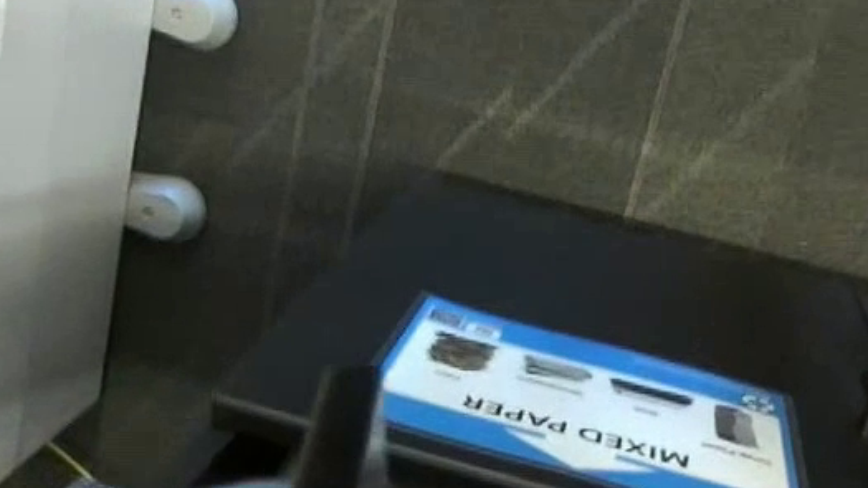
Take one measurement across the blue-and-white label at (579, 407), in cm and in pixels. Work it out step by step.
True size ≈ 27.8 cm
Endpoints: (390, 354), (794, 468)
Size in pixels = √((794 - 390)² + (468 - 354)²) = 420 px
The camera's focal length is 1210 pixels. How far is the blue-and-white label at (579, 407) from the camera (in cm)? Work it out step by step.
Depth = focal length × true size / size in pixels = 1210 × 27.8 / 420 = 80.1 cm
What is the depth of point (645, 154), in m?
1.334
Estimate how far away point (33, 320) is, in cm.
127.5
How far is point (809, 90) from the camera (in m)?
1.282
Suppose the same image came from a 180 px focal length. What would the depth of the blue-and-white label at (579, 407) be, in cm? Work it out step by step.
Depth = focal length × true size / size in pixels = 180 × 27.8 / 420 = 11.9 cm
